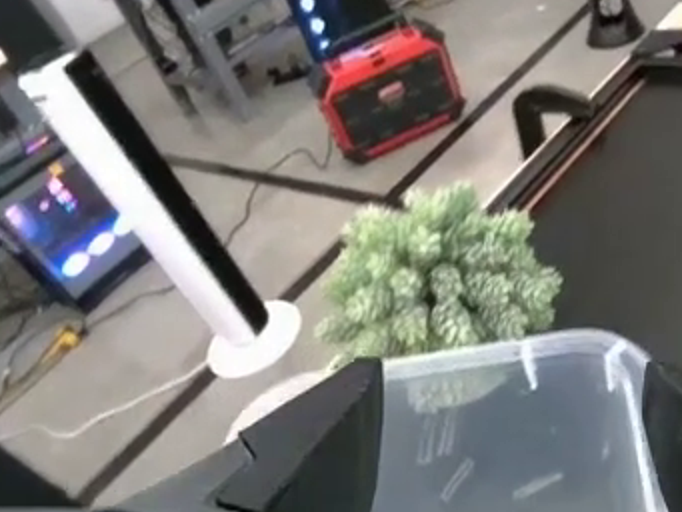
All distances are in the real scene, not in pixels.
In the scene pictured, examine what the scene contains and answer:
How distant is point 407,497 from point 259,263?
6.753 feet

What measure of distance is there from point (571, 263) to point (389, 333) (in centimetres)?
22.2

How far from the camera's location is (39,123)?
2720 mm

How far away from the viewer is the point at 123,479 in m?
1.83

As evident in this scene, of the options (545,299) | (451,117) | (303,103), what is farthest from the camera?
(303,103)

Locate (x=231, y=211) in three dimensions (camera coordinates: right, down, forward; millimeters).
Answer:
(-433, -181, 2774)

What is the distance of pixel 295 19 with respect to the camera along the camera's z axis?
3421 millimetres

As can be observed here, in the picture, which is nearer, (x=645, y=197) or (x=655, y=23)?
(x=645, y=197)

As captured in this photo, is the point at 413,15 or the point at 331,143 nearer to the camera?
the point at 331,143

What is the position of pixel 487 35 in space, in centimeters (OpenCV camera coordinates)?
(72.8, -109.9, 317.5)

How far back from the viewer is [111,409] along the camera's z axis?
2092 millimetres

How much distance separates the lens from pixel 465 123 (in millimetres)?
2561

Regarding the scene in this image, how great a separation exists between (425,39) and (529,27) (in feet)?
2.88

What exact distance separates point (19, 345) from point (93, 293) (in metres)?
0.32

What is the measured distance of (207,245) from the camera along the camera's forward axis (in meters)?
1.82

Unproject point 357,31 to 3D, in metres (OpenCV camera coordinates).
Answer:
(0.095, -1.144, 3.369)

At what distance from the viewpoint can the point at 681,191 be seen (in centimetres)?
53.7

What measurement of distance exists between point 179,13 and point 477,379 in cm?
325.9

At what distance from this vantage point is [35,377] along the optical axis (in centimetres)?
241.1

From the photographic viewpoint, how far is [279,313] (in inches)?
81.83

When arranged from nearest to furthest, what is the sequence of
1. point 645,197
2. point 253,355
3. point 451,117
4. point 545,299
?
point 545,299 < point 645,197 < point 253,355 < point 451,117

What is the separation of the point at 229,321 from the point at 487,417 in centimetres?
167.3

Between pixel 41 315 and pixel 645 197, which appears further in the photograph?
pixel 41 315
